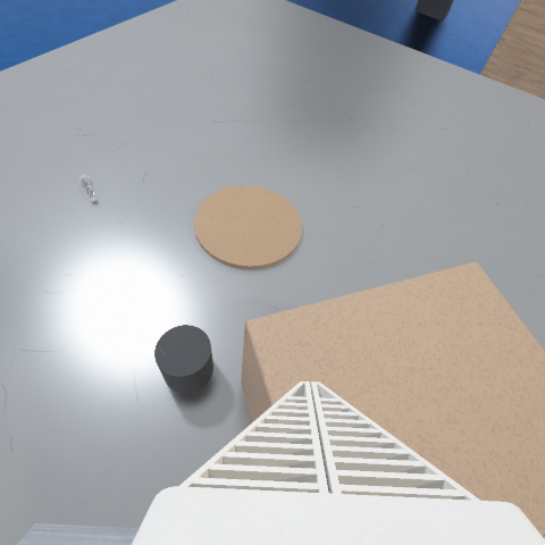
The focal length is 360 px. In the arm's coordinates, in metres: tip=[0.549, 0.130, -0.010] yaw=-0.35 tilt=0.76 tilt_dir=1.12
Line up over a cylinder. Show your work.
Cylinder: pixel (184, 358)
Spot straight below the gripper: (299, 418)
Offset right in the picture ≈ -0.059 m
Offset up in the picture ≈ 0.041 m
Picture right, in the arm's axes = (cos(yaw), sin(yaw)) = (cos(-0.35), sin(-0.35)) = (0.939, -0.343)
Picture up, in the arm's axes = (-sin(yaw), cos(yaw)) = (0.343, 0.939)
Move = offset right × picture right + offset up × picture up = -0.059 × (0.939, -0.343) + 0.041 × (0.343, 0.939) = (-0.041, 0.059) m
New position = tip + move = (0.549, 0.130) + (-0.041, 0.059) = (0.508, 0.189) m
Distance to move = √((-0.041)² + 0.059²) = 0.072 m
Lined up before the move (within 0.02 m)? 0.072 ≥ 0.02, so no
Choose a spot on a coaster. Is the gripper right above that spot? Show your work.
Coaster: pixel (248, 227)
Spot straight below the gripper: (299, 418)
Offset right in the picture ≈ -0.035 m
Offset up in the picture ≈ 0.170 m
Picture right, in the arm's axes = (cos(yaw), sin(yaw)) = (cos(-0.35), sin(-0.35)) = (0.939, -0.343)
Picture up, in the arm's axes = (-sin(yaw), cos(yaw)) = (0.343, 0.939)
Move = offset right × picture right + offset up × picture up = -0.035 × (0.939, -0.343) + 0.170 × (0.343, 0.939) = (0.025, 0.172) m
New position = tip + move = (0.549, 0.130) + (0.025, 0.172) = (0.574, 0.302) m
Distance to move = √(0.025² + 0.172²) = 0.174 m
Lined up (within 0.02 m)? 0.174 ≥ 0.02, so no
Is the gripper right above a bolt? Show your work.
Bolt: pixel (87, 186)
Spot straight below the gripper: (299, 418)
Offset right in the picture ≈ -0.172 m
Offset up in the picture ≈ 0.193 m
Picture right, in the arm's axes = (cos(yaw), sin(yaw)) = (cos(-0.35), sin(-0.35)) = (0.939, -0.343)
Picture up, in the arm's axes = (-sin(yaw), cos(yaw)) = (0.343, 0.939)
Move = offset right × picture right + offset up × picture up = -0.172 × (0.939, -0.343) + 0.193 × (0.343, 0.939) = (-0.095, 0.240) m
New position = tip + move = (0.549, 0.130) + (-0.095, 0.240) = (0.454, 0.370) m
Distance to move = √((-0.095)² + 0.240²) = 0.258 m
Lined up (within 0.02 m)? 0.258 ≥ 0.02, so no
